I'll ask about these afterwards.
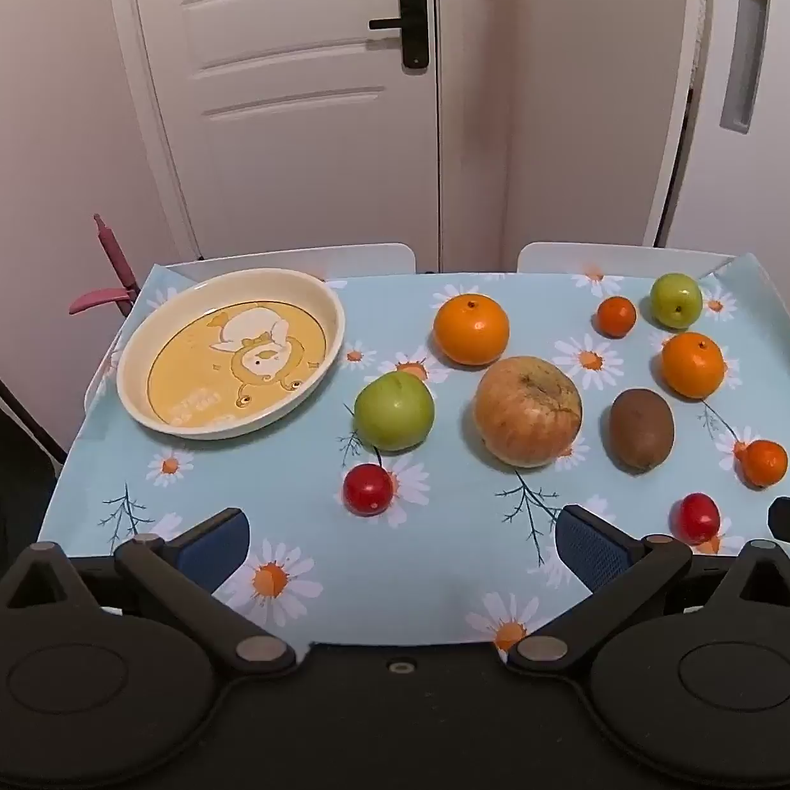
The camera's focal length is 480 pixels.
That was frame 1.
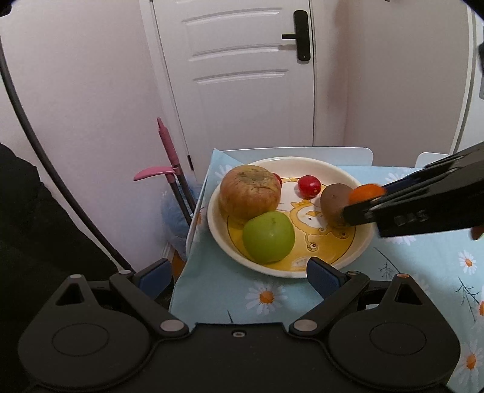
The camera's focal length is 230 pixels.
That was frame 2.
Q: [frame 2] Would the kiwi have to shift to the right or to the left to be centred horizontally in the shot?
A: left
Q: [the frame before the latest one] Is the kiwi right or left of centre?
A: right
